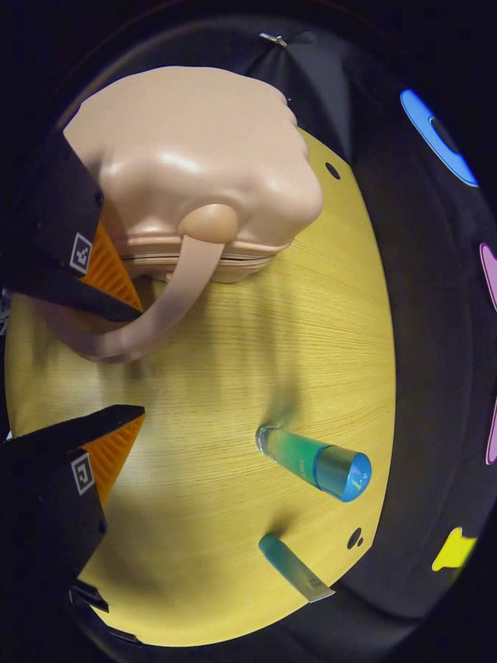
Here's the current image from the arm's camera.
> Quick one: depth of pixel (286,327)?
10 inches
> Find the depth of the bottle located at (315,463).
6 inches
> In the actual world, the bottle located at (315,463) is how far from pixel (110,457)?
6 inches
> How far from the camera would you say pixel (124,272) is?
4 inches
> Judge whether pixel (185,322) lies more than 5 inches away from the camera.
Yes
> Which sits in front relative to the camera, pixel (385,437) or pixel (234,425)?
Pixel (234,425)
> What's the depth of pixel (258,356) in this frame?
10 inches
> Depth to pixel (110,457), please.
3 inches
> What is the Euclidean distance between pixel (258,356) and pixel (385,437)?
14 inches
